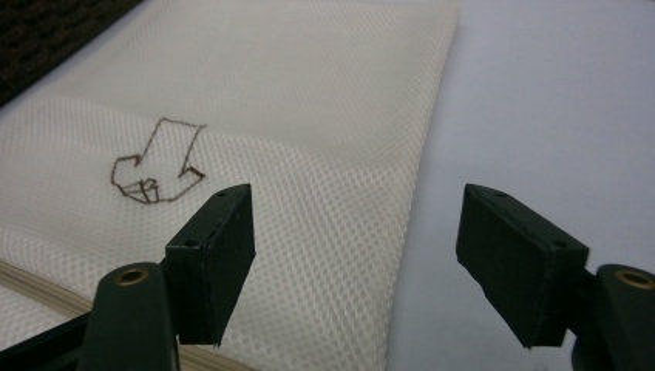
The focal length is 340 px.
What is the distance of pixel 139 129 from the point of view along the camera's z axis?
0.721 ft

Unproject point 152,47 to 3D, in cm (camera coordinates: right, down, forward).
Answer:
(-15.3, -12.1, 29.3)

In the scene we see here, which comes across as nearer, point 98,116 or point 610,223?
point 610,223

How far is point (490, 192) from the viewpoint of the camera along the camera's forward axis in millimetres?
91

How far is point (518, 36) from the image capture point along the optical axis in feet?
0.856

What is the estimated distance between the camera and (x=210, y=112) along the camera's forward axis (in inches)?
9.15

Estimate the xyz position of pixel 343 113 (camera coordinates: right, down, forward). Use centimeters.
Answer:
(1.1, -4.7, 21.9)

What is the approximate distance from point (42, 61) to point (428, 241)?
332 mm

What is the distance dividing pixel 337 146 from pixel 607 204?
0.466 ft

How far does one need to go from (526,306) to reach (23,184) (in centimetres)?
26.5

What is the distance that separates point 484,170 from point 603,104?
3.89 inches

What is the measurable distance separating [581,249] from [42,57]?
1.221ft

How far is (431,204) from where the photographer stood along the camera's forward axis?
17.5 centimetres

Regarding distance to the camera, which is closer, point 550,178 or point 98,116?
point 550,178

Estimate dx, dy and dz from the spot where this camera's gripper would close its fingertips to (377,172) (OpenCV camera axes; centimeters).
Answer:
(1.9, -1.4, 6.9)

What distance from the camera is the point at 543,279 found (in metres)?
0.068

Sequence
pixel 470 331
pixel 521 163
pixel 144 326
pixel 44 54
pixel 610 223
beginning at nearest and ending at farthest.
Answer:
pixel 144 326 → pixel 470 331 → pixel 610 223 → pixel 521 163 → pixel 44 54

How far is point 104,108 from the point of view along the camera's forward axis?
233mm

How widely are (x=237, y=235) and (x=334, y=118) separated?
147mm

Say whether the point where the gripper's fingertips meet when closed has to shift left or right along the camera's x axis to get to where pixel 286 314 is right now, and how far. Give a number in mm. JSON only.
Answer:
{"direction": "left", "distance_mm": 26}

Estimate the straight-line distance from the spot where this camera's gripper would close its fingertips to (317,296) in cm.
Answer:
5.7

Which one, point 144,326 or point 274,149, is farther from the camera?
point 274,149

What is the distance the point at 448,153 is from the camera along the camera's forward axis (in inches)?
7.65

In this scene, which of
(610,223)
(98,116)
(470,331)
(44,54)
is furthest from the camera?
(44,54)

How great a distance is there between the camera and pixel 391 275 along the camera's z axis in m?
0.150

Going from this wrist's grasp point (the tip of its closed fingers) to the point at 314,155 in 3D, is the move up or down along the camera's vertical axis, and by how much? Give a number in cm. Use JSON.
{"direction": "up", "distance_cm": 2.4}

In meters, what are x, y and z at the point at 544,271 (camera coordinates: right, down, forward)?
(0.044, 0.018, 0.068)
